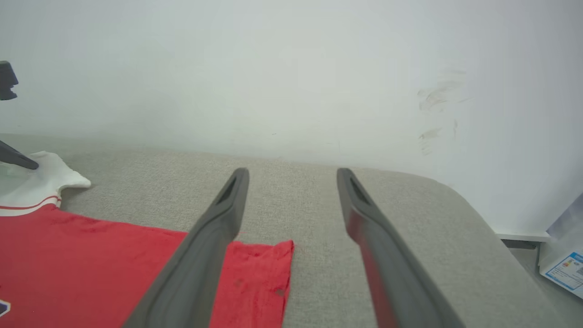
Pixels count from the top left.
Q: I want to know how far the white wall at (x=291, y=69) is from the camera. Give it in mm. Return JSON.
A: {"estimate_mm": 468}
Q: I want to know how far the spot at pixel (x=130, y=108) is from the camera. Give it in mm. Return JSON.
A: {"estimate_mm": 542}
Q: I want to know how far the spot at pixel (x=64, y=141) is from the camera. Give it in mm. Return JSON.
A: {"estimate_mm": 425}
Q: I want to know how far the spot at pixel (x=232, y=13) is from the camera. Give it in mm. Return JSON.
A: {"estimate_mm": 425}
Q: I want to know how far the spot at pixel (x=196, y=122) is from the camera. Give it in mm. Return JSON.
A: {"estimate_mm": 546}
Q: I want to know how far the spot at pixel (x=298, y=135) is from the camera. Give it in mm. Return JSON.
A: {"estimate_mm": 545}
